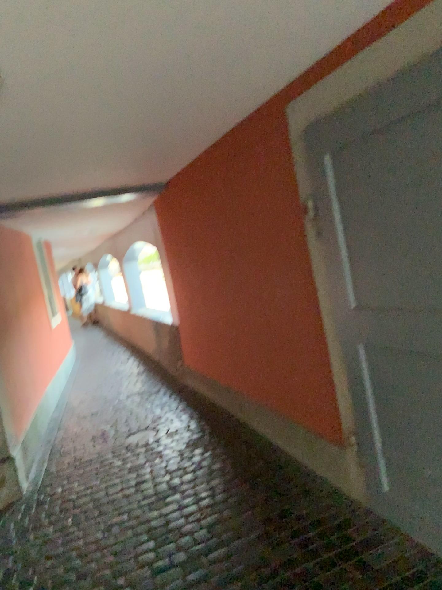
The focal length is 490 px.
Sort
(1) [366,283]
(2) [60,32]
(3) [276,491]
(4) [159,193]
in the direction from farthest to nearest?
(4) [159,193]
(3) [276,491]
(1) [366,283]
(2) [60,32]

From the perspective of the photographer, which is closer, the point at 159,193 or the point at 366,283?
the point at 366,283

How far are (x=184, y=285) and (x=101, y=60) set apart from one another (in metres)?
3.10

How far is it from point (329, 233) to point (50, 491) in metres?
2.53

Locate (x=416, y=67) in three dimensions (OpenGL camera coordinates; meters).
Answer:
(0.64, 0.72, -1.58)

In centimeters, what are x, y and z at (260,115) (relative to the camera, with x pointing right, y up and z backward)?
(22, 93, -263)

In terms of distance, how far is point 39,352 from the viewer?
4.84 metres

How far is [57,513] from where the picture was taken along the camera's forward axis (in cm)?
296

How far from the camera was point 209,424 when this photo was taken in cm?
394

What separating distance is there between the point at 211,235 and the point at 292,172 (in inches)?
51.8

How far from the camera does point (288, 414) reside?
310cm

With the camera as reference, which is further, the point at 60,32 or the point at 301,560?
the point at 301,560

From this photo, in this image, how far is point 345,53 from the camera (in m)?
1.93

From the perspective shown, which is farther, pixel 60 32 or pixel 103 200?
pixel 103 200

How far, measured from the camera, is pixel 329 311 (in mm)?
2365

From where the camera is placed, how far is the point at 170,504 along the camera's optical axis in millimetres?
2820

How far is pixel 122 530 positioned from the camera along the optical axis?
2.66m

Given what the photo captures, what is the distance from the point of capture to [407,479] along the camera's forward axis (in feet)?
6.79

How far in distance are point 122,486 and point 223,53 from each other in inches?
103

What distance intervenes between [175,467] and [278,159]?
6.87 feet

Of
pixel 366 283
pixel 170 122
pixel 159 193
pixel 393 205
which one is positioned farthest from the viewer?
pixel 159 193

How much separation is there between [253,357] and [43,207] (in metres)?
2.21

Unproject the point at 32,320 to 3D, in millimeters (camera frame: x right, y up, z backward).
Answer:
(-1872, -317, -4875)
